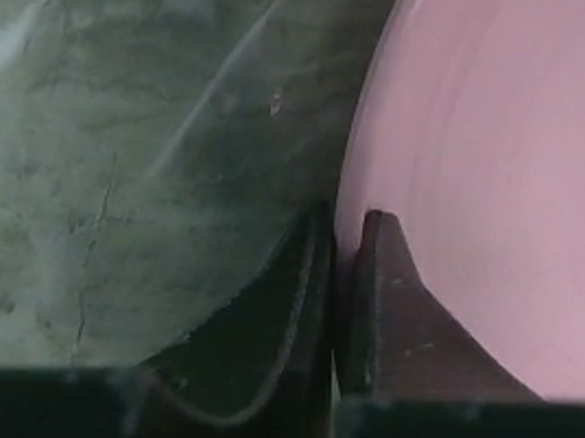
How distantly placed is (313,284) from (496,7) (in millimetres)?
67

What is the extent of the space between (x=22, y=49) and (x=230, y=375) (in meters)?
0.07

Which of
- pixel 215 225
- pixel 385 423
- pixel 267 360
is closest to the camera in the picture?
pixel 385 423

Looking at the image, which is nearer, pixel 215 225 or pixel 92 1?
pixel 92 1

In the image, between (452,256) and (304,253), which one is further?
(452,256)

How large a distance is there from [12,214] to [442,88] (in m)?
0.07

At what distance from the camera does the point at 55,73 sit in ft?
0.44

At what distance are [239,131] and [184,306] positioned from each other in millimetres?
34

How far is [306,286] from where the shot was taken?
4.21 inches

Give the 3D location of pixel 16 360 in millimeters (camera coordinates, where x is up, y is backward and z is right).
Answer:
(-24, -154, -46)

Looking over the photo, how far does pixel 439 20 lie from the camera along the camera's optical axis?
0.14 metres

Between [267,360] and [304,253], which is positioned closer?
[267,360]

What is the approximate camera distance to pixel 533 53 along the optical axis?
152mm

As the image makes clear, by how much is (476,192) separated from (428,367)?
83mm

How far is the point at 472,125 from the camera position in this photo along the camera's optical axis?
153 millimetres

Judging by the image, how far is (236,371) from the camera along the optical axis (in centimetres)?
8.2

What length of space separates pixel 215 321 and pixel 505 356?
0.320ft

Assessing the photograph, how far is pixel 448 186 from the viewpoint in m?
0.16

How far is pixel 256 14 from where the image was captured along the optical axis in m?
0.14

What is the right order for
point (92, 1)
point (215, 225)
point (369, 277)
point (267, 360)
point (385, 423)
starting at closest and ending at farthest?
point (385, 423) < point (267, 360) < point (369, 277) < point (92, 1) < point (215, 225)

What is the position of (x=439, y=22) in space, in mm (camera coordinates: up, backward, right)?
(33, -142, 25)

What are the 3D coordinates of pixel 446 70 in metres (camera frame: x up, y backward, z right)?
(0.026, -0.146, 0.027)

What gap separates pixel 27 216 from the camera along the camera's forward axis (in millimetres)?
143
